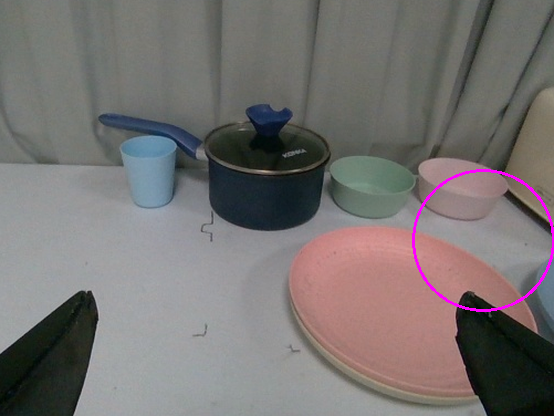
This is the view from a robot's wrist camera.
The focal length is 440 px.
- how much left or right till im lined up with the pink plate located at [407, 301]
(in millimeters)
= right 178
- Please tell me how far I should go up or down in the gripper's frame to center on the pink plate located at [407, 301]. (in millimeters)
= down 247
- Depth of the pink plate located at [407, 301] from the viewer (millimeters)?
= 456
